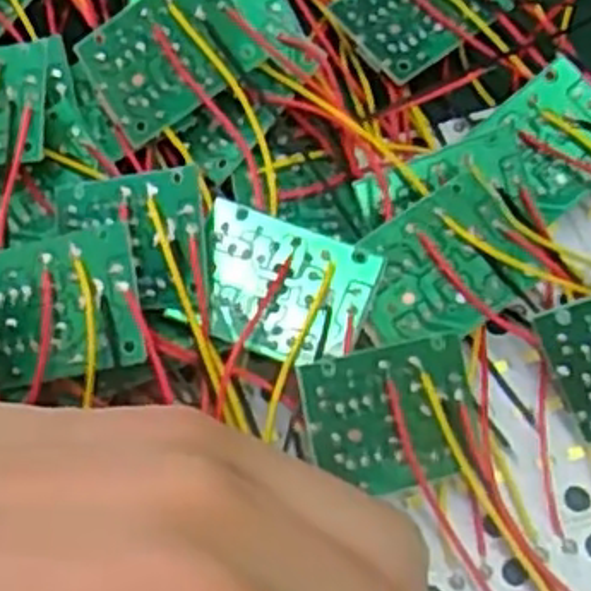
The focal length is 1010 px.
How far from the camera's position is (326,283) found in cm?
18.7

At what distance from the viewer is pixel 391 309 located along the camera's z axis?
19.2 centimetres

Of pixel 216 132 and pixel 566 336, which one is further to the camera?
pixel 216 132

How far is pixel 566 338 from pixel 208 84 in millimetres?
86

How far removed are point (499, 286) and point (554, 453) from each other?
0.108ft

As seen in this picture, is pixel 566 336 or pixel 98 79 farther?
pixel 98 79

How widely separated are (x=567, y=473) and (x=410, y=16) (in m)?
0.104

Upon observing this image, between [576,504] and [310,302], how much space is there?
62 mm

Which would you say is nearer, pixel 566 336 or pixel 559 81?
pixel 566 336

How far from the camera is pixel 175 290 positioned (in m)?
0.186

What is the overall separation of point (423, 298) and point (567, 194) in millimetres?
43

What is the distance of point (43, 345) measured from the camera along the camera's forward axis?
0.601 feet

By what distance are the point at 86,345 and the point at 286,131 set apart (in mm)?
64

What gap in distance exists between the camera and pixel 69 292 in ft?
0.597

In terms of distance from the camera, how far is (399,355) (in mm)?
185

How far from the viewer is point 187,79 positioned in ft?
0.673

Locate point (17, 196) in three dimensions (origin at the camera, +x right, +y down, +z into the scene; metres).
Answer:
(-0.059, -0.021, 0.209)

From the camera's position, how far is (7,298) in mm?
186

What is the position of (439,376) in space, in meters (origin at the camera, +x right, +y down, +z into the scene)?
(0.026, 0.015, 0.189)

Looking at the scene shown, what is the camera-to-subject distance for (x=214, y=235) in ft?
0.623

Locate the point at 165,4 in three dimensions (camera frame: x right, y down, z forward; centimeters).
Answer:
(-2.7, -6.1, 20.5)
